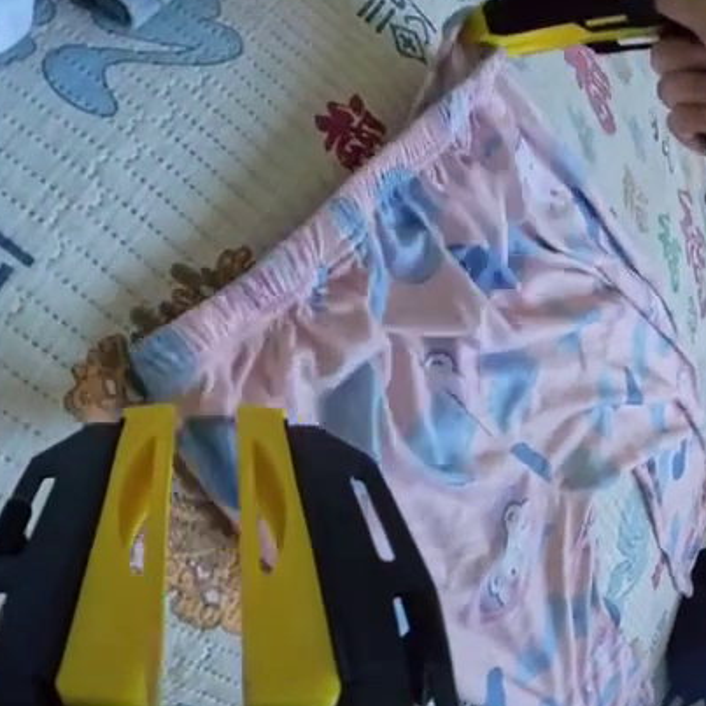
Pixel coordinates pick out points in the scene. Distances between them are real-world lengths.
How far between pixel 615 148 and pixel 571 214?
23.4 cm

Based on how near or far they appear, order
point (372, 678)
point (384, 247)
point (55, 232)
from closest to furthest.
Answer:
point (372, 678) → point (55, 232) → point (384, 247)

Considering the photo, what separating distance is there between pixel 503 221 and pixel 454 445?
0.578 ft

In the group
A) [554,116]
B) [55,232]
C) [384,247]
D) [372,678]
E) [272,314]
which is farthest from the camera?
[554,116]

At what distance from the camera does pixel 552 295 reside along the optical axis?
415 millimetres

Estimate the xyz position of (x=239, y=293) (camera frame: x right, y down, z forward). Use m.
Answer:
(-0.051, -0.027, 0.219)

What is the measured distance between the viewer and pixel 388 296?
0.29 metres

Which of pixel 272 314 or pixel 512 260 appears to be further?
pixel 512 260

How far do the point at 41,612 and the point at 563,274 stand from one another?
46.0cm

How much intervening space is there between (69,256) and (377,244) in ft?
0.57

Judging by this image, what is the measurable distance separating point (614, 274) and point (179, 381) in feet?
1.63

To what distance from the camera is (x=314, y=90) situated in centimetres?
27.7

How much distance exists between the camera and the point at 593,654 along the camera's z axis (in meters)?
0.51

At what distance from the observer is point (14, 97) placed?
171mm

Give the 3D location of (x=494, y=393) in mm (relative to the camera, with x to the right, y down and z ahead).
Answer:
(101, 27, 350)

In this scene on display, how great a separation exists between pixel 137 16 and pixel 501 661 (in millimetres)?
510

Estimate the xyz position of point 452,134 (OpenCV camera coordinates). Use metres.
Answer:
(0.078, -0.155, 0.343)

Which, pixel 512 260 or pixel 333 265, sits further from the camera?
pixel 512 260

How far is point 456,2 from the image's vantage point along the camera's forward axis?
0.39 m

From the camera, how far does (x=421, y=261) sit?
0.31m

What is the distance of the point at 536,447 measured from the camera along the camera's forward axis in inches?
15.14

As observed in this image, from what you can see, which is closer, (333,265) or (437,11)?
(333,265)

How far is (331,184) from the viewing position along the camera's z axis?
27.9 centimetres
